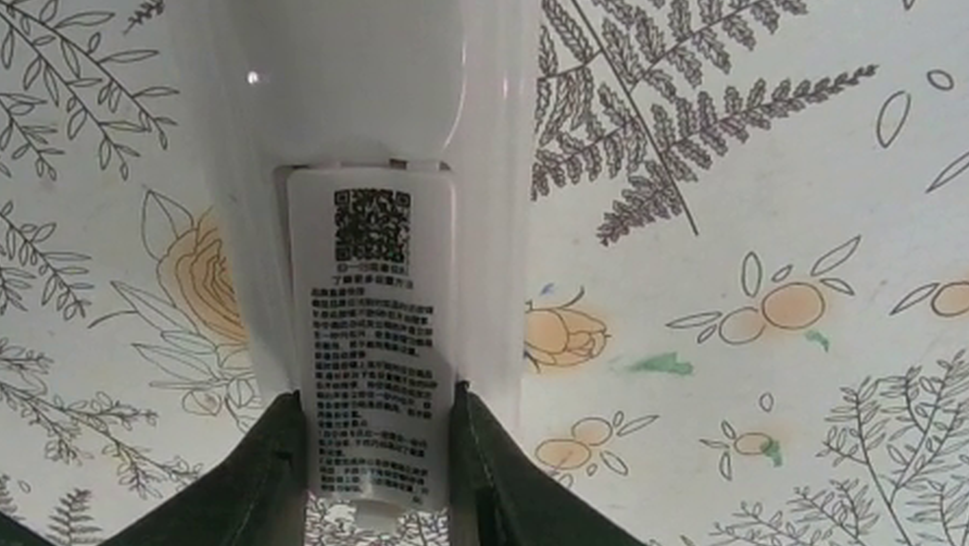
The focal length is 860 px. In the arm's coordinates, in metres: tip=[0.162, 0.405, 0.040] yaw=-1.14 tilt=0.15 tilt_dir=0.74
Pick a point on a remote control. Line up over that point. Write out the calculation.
Remote control: pixel (379, 346)
Going straight down, the gripper lands at: (381, 410)
Error right in the picture ≈ 0.001 m
Error up in the picture ≈ 0.023 m
Picture right, in the arm's axes = (cos(yaw), sin(yaw)) = (cos(-1.14), sin(-1.14)) = (0.418, -0.909)
Picture up, in the arm's axes = (-sin(yaw), cos(yaw)) = (0.909, 0.418)
Move = error right × picture right + error up × picture up = 0.001 × (0.418, -0.909) + 0.023 × (0.909, 0.418) = (0.021, 0.009) m
Target = tip + move = (0.162, 0.405) + (0.021, 0.009) = (0.183, 0.414) m
Distance to move = √(0.021² + 0.009²) = 0.023 m
Lined up already (within 0.02 m)? 0.023 ≥ 0.02, so no
